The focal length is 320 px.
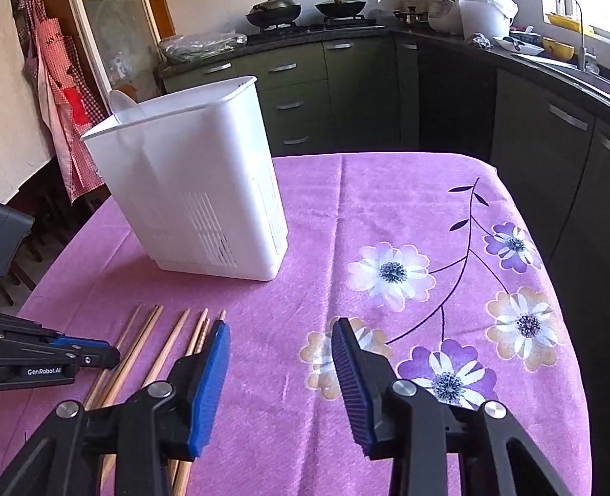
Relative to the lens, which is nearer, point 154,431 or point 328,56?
point 154,431

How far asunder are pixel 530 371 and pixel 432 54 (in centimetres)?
132.7

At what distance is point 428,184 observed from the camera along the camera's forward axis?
0.343 m

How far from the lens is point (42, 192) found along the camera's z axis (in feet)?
4.774

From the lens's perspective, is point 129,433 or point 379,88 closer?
point 129,433

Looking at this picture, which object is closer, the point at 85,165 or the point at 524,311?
the point at 524,311

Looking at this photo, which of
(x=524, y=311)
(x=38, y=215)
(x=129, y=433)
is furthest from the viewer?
(x=38, y=215)

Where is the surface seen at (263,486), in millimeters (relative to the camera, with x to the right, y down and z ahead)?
(-21, 140, 146)

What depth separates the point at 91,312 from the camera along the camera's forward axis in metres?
0.269

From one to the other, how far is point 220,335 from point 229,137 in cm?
12.1

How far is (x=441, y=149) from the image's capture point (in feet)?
4.279

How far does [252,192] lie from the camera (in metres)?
0.210

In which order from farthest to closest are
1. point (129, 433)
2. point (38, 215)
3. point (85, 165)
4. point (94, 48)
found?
point (38, 215)
point (85, 165)
point (94, 48)
point (129, 433)

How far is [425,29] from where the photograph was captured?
121.0 centimetres

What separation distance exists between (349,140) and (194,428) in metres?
1.884

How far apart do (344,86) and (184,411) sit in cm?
177.4

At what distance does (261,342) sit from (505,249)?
0.232m

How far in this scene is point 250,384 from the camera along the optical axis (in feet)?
0.657

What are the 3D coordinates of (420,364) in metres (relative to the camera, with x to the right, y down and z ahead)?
(0.079, 0.077, 0.193)

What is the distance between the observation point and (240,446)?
0.547 ft

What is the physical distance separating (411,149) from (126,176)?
1717 millimetres

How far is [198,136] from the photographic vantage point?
0.175 m

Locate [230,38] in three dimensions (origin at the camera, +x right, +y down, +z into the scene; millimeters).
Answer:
(-386, -1161, 1430)
